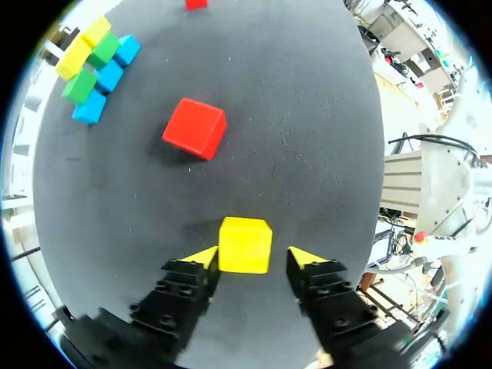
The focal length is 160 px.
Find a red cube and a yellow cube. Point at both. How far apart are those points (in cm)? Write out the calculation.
Red cube: at (197, 126), depth ≈ 8.6 cm
Yellow cube: at (244, 238), depth ≈ 9.0 cm
Difference in the image plane ≈ 7.1 cm
Depth difference = 9.0 − 8.6 = 0.4 cm
Total distance = √(difference in the image plane² + depth difference²) = √(7.1² + 0.4²) = 7.1 cm
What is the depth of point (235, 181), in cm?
11.8
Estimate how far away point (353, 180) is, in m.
0.12
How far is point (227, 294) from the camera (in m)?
0.12
